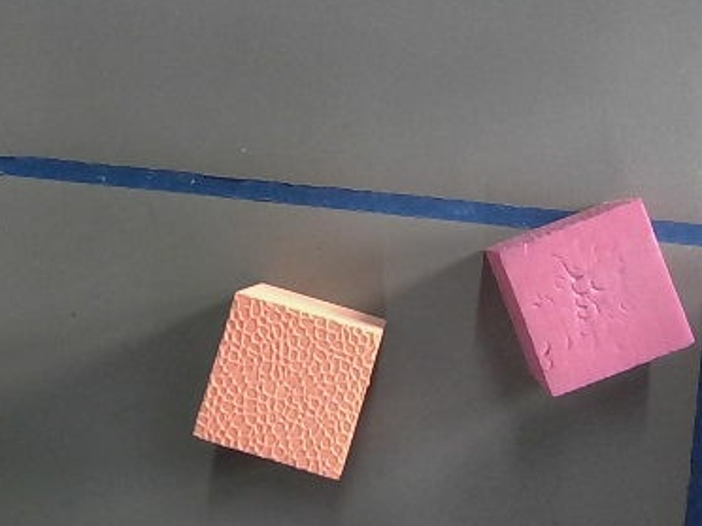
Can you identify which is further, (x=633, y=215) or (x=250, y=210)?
(x=250, y=210)

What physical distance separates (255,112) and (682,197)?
199mm

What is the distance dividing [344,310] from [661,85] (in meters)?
0.177

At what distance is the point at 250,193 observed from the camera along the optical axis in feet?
1.320

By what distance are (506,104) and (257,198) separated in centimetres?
12.2

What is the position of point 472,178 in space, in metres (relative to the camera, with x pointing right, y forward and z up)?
(0.056, 0.396, 0.039)

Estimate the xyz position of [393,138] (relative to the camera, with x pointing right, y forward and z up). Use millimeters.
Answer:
(20, 398, 57)

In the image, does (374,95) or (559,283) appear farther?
(374,95)

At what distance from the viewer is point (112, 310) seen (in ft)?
1.337

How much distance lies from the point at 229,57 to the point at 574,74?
159 mm

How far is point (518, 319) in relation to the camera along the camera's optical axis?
14.31 inches

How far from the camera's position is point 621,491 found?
0.396m

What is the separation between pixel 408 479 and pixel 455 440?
0.092 ft

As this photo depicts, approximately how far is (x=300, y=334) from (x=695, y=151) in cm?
19.9

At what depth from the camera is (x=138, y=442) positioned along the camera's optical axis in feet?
1.339

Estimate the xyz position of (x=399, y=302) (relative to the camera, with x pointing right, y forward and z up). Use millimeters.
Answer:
(22, 400, -18)

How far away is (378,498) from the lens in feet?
1.321

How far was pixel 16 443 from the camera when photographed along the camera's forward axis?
0.411 m

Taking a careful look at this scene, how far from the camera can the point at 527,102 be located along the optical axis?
15.50 inches

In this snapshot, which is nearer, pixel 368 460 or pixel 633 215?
pixel 633 215

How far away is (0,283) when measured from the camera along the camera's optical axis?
410 millimetres
